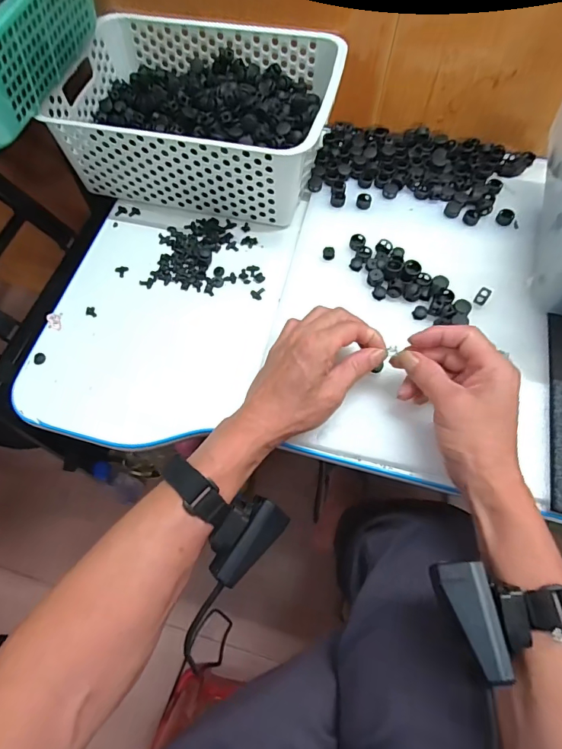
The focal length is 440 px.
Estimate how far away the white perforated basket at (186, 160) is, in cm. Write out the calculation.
Edge pixels: (42, 103), (318, 151)
Real size ≈ 33.2 cm
Apparent size = sqrt((318 - 42)^2 + (151 - 103)^2) = 280 px
Distance = focal length * real size / apparent size = 440 * 33.2 / 280 = 52.2 cm
